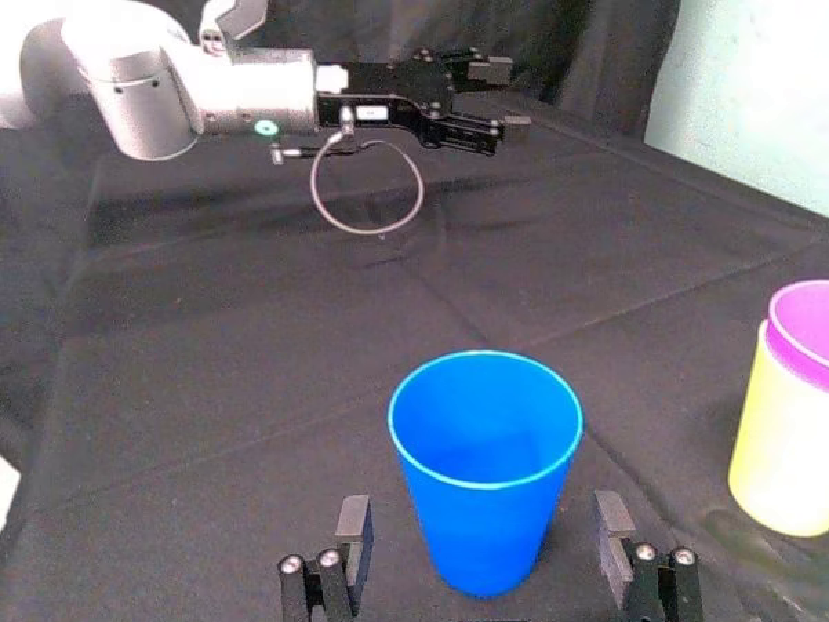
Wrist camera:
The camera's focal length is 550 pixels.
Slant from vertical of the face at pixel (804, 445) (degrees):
6 deg
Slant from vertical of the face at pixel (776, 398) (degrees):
7 deg
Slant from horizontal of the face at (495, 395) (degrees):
82 deg
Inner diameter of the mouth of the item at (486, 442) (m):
0.060 m
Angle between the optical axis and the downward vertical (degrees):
56 deg
